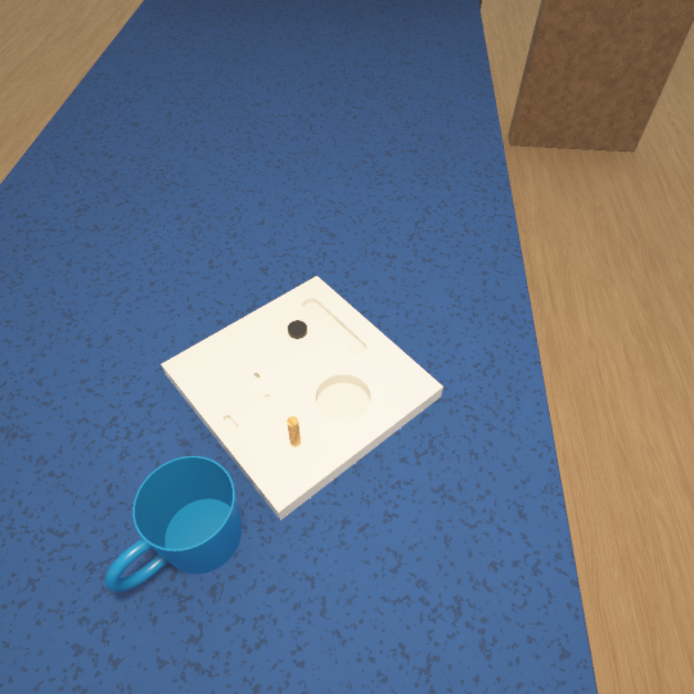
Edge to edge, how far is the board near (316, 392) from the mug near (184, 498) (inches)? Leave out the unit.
0.9
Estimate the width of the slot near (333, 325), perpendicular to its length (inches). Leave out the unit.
0.8
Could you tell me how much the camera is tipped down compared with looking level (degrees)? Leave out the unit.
51
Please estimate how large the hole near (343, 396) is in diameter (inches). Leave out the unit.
2.1
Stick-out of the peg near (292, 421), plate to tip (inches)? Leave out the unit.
1.5
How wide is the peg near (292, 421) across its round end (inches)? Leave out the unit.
0.4
